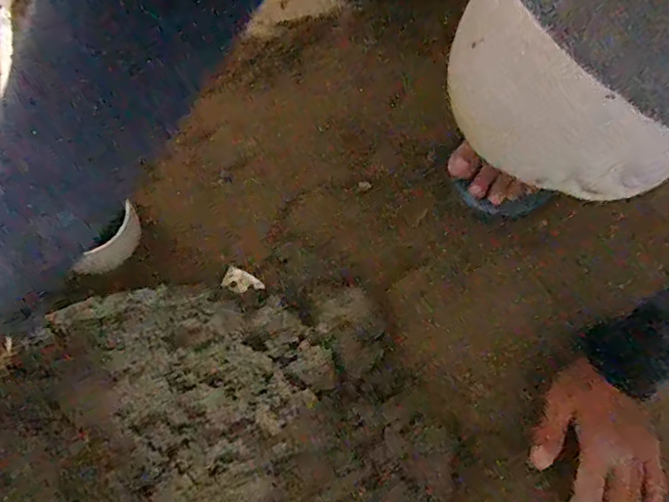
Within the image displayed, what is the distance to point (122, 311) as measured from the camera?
48.4 cm

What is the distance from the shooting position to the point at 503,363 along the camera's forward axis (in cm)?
51.4

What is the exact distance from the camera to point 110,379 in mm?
463

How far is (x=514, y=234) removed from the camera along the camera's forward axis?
1.822 ft

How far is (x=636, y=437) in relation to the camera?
0.48m

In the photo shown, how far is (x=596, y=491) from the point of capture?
1.519 ft

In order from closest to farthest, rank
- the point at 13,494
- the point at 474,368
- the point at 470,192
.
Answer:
the point at 13,494, the point at 474,368, the point at 470,192

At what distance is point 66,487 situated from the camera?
1.413 feet

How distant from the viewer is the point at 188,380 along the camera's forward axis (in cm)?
47.1

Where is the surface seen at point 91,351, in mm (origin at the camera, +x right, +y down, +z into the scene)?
(-223, 92, 468)

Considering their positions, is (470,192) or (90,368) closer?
(90,368)

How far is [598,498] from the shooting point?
46.0cm

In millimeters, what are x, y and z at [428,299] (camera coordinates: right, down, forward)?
(102, 52, 551)

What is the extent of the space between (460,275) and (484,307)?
1.72 inches

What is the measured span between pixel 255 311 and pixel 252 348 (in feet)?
0.14

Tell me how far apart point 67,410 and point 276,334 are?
7.73 inches

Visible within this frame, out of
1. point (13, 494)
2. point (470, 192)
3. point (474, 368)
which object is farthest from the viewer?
point (470, 192)

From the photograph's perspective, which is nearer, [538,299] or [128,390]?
[128,390]

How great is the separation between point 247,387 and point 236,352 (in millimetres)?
38

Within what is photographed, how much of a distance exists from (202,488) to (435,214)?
14.37 inches

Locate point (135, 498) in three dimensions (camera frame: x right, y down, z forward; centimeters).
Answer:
(-16.8, 20.9, 43.0)

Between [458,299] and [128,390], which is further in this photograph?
[458,299]

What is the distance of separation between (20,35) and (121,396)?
1.465 ft
